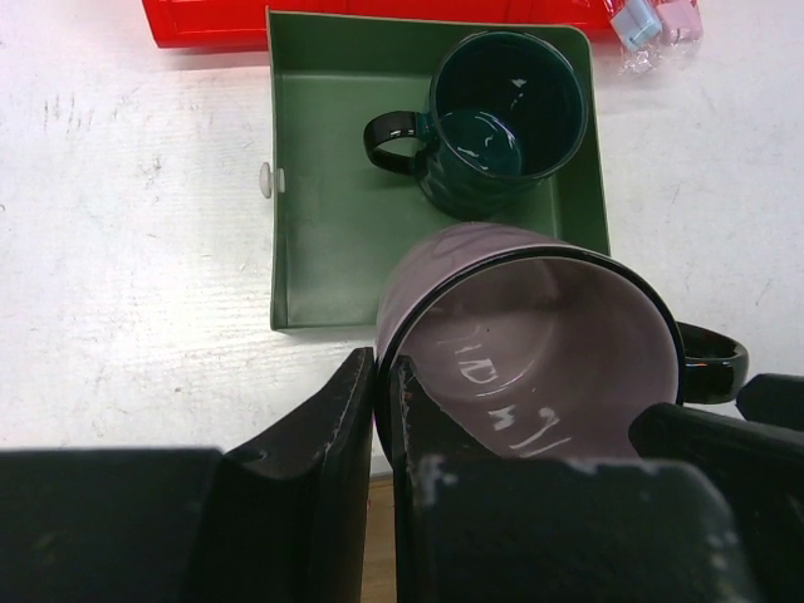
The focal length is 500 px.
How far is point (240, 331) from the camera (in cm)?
31.6
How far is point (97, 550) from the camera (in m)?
0.030
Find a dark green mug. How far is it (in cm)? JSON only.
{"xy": [500, 124], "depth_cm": 33.7}
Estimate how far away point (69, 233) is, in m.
0.309
